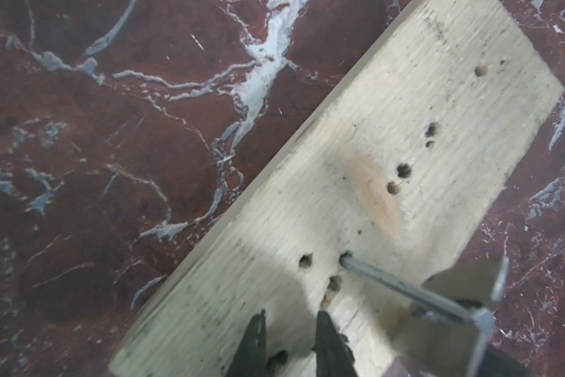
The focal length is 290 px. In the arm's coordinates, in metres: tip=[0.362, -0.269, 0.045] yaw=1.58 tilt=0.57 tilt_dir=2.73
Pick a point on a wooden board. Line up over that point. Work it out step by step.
Wooden board: pixel (453, 72)
Spot straight below the gripper: (285, 316)
Offset right in the picture ≈ 0.074 m
Offset up in the picture ≈ 0.085 m
Picture right, in the arm's axes = (cos(yaw), sin(yaw)) = (cos(1.58), sin(1.58)) = (-0.009, 1.000)
Picture up, in the arm's axes = (-sin(yaw), cos(yaw)) = (-1.000, -0.009)
Move = offset right × picture right + offset up × picture up = 0.074 × (-0.009, 1.000) + 0.085 × (-1.000, -0.009) = (-0.086, 0.073) m
Target = tip + move = (0.362, -0.269) + (-0.086, 0.073) = (0.276, -0.196) m
Distance to move = √((-0.086)² + 0.073²) = 0.113 m
Lined up to begin with (within 0.02 m)? 0.113 ≥ 0.02, so no
